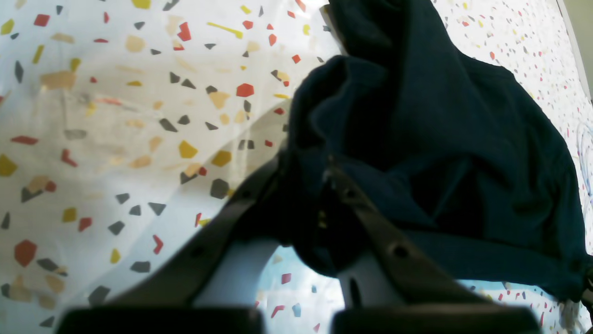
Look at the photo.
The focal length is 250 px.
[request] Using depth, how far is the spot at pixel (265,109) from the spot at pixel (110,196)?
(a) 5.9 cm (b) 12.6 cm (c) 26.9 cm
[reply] b
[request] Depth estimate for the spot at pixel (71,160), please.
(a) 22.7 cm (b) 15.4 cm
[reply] b
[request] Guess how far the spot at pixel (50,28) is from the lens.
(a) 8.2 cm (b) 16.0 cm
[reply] b
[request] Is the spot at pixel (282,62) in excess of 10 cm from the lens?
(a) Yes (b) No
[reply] a
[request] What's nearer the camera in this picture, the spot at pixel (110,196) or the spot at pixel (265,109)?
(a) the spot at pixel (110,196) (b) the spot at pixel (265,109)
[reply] a
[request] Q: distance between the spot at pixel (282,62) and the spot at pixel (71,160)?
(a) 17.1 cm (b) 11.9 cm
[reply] a
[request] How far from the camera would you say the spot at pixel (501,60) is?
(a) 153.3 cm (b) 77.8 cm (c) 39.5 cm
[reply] c
